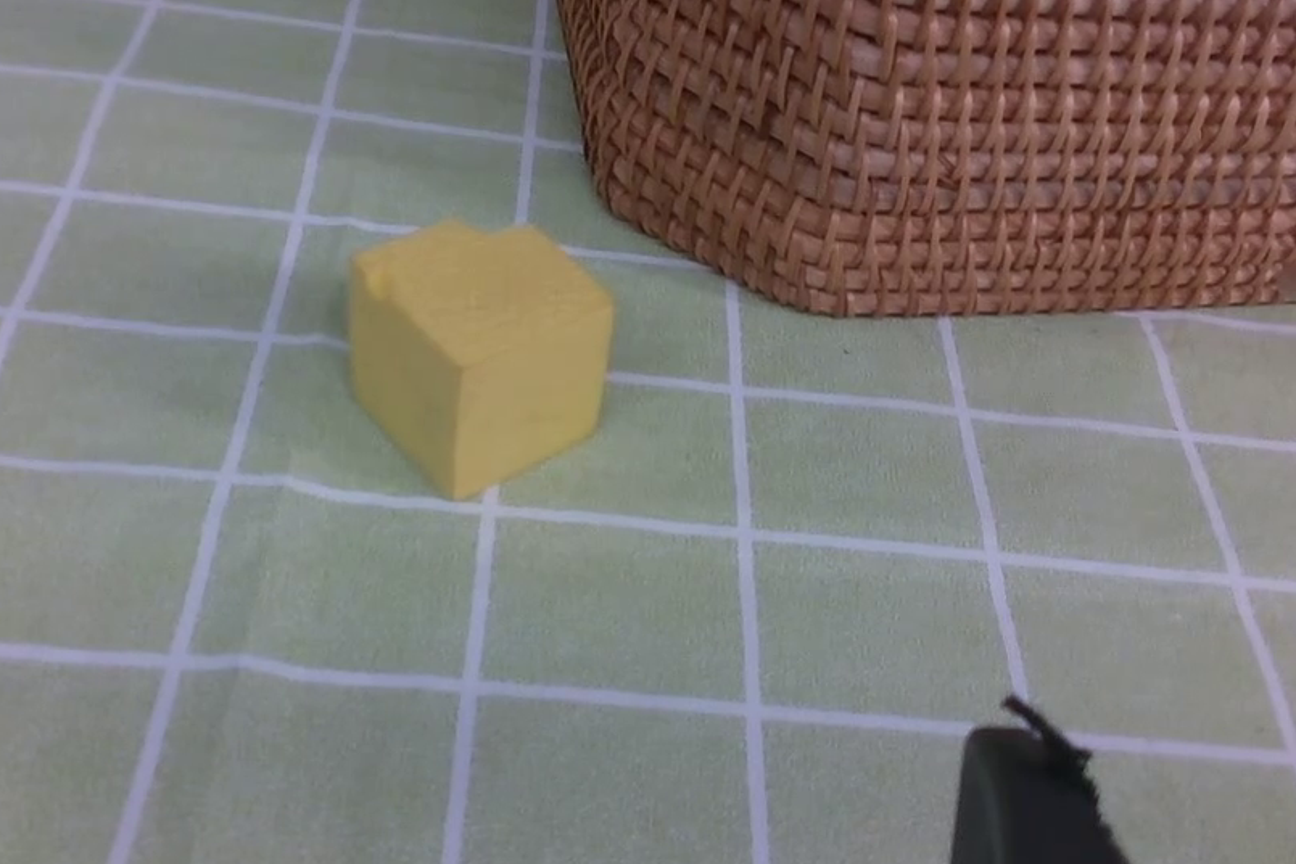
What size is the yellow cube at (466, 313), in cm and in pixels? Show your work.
True span ~ 4.8 cm
Edges: (426, 229), (538, 462)
Span in the image = sqrt((538 - 426)**2 + (462 - 229)**2) = 259 px
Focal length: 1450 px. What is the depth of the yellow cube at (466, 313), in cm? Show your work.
Depth = focal length * true span / span in the image = 1450 * 4.8 / 259 = 26.9 cm
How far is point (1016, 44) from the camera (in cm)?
28.0
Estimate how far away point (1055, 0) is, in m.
0.27
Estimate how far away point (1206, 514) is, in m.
0.30
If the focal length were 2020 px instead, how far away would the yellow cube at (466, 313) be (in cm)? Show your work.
Depth = focal length * true span / span in the image = 2020 * 4.8 / 259 = 37.4 cm
